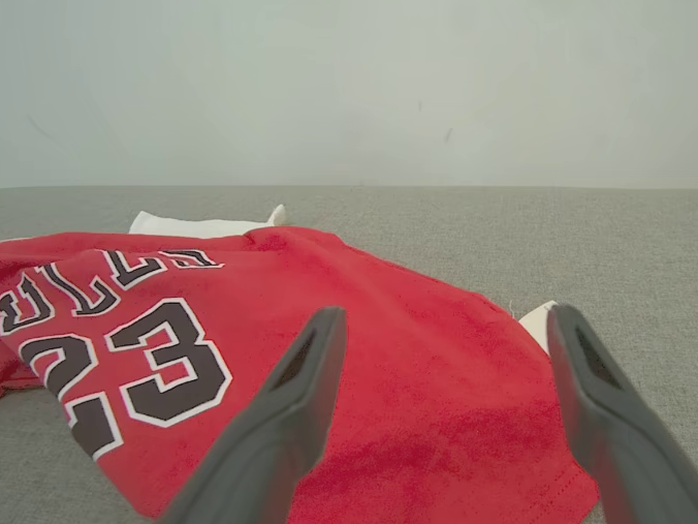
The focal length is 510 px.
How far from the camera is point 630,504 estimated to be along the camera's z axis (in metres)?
0.060

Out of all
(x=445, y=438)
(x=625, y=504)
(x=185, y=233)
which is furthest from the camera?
(x=185, y=233)

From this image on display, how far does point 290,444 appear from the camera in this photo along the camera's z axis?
8.3cm

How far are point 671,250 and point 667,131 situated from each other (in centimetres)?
27.6

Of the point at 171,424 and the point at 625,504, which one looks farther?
the point at 171,424

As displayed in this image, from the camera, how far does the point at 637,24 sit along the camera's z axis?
47.3cm

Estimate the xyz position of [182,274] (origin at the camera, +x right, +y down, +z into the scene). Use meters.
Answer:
(-0.086, 0.007, 0.294)

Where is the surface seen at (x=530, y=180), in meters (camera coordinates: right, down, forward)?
(0.221, -0.101, 0.596)

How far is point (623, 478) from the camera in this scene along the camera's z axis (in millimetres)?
63

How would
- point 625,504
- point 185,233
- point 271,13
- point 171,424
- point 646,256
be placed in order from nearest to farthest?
point 625,504, point 171,424, point 646,256, point 185,233, point 271,13

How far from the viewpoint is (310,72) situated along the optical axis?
619 millimetres

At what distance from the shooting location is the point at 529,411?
0.204 meters

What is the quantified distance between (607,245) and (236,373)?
0.255 meters

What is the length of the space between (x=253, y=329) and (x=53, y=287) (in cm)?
13.3

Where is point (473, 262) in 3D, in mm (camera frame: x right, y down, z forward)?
(84, 0, 337)

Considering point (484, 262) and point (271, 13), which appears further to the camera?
point (271, 13)

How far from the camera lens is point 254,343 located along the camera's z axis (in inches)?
10.15

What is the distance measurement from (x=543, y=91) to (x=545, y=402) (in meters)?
0.439

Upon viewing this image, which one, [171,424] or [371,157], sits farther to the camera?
[371,157]

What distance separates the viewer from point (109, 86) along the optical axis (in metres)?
0.714

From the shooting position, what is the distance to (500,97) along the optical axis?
559 mm

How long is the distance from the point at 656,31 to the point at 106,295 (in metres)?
0.537

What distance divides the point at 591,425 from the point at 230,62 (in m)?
0.652
